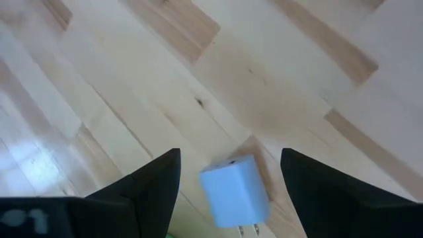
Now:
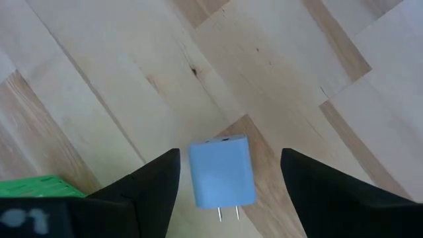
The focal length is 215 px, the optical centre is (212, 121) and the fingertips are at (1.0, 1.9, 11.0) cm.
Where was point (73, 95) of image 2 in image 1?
[118, 137]
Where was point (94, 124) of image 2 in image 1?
[135, 158]
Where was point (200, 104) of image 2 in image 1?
[210, 131]
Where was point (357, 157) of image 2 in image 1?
[376, 162]
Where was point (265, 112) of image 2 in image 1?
[269, 130]
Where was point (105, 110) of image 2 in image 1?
[141, 146]
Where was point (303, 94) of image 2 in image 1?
[304, 107]
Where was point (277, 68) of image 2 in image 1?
[272, 85]
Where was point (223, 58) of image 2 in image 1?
[221, 86]
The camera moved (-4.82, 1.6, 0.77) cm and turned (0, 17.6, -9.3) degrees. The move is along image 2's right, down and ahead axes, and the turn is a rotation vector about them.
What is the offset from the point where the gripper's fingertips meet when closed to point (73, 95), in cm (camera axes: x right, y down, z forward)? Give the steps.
Match in image 1: (118, 137)
Lens distortion: small
With the camera's turn undone = (118, 137) rotated by (0, -17.6, 9.3) degrees = (22, 116)
Parallax in x = 22 − 73 = -51 px
Pixels from centre = 22 − 212 = -190 px
Depth = (focal length × move right − pixels from centre × move ahead) ÷ parallax = (215 × (-4.82) − (-190) × 0.77) ÷ (-51) = (-1036.3 − (-146.3)) ÷ (-51) = -890 ÷ (-51) = 17.5 cm
Right of the camera ≈ -11.5 cm
Down from the camera ≈ -2.1 cm
Offset = (right, down, depth) − fingertips = (-11.5, -2.1, 17.5) − (1.0, 1.9, 11.0) = (-12.5, -4.0, 6.5) cm
Between the fingers? no
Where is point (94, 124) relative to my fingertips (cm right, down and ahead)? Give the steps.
Match in image 1: (135, 158)
Lens distortion: small
With the camera's turn undone = (135, 158) rotated by (0, -17.6, 9.3) degrees = (42, 144)
Parallax in x = 42 − 94 = -52 px
Pixels from centre = 42 − 212 = -170 px
Depth = (focal length × move right − pixels from centre × move ahead) ÷ parallax = (215 × (-4.82) − (-170) × 0.77) ÷ (-52) = (-1036.3 − (-130.9)) ÷ (-52) = -905.4 ÷ (-52) = 17.4 cm
Right of the camera = (x − centre x) × depth ÷ focal length = (94 − 212) × 17.4 ÷ 215 = -9.5 cm
Down from the camera = (y − centre y) × depth ÷ focal length = (124 − 121) × 17.4 ÷ 215 = 0.2 cm
Offset = (right, down, depth) − fingertips = (-9.5, 0.2, 17.4) − (1.0, 1.9, 11.0) = (-10.5, -1.7, 6.4) cm
Between the fingers? no
